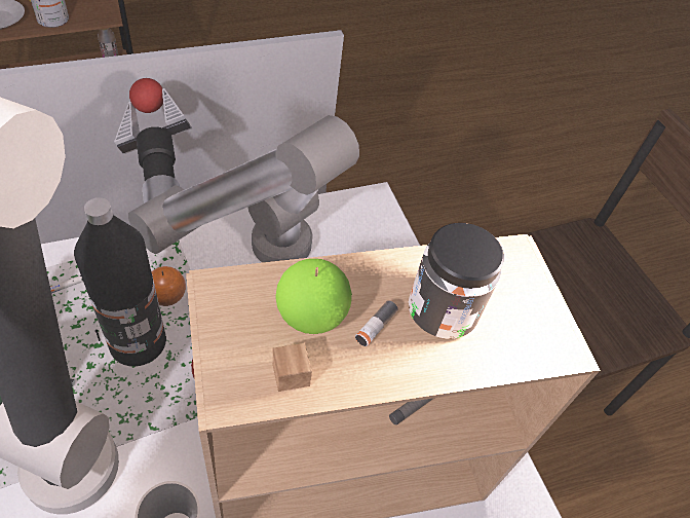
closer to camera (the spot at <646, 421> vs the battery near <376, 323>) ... The battery near <376, 323>.
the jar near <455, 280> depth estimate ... 21 in.
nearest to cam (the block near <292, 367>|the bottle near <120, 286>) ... The block.
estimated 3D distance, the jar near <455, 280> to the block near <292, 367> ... 6 in.
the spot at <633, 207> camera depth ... 100 in.
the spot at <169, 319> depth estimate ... 40 in.
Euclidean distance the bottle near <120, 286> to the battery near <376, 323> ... 15 in.
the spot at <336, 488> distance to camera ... 34 in.
